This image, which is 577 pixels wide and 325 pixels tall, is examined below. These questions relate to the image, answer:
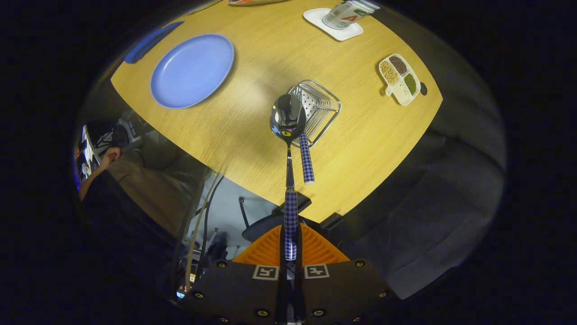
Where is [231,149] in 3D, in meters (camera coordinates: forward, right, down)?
(0.298, -0.132, -0.048)

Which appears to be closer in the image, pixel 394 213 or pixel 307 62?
pixel 307 62

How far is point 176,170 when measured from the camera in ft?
1.302

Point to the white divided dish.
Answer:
[400, 78]

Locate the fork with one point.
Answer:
(307, 159)

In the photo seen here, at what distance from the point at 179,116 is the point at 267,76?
0.214 metres

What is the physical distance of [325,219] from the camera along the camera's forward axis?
47.7cm

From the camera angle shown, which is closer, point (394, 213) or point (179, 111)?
point (179, 111)

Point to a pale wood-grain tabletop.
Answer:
(252, 135)

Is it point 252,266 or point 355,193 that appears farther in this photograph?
point 355,193

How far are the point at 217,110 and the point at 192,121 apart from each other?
0.065 meters

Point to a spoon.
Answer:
(288,149)

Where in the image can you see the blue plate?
(191,71)

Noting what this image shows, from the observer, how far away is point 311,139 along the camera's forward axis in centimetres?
31.7

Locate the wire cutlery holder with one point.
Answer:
(322, 105)

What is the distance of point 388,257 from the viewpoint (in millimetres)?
475

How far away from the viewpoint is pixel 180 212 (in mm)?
332

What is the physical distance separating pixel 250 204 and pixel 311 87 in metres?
1.319

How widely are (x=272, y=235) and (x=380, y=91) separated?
39.9 centimetres

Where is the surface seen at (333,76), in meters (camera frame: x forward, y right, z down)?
(0.247, 0.086, -0.222)

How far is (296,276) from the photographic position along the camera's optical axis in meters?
0.063

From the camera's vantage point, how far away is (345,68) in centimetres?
23.7

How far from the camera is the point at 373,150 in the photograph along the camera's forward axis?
0.356 metres
